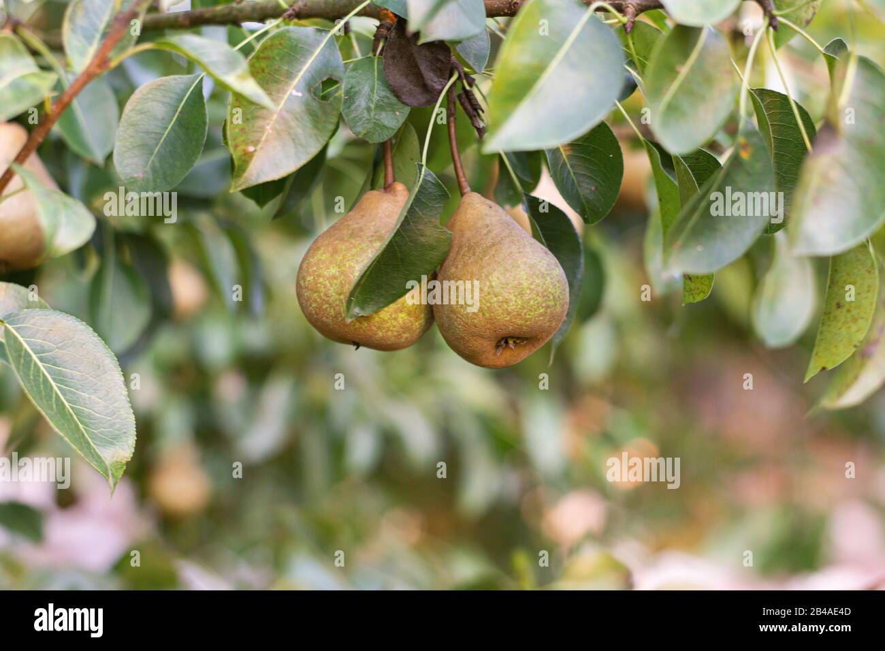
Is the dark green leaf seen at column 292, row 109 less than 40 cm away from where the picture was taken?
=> no
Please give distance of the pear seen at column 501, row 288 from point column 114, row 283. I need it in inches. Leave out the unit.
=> 15.9
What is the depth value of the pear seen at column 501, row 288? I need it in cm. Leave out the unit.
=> 57.1
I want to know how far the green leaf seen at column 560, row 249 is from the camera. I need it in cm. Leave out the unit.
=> 67.2
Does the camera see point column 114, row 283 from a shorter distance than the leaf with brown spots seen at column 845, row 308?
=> no
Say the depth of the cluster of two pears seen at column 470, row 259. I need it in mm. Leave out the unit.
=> 584
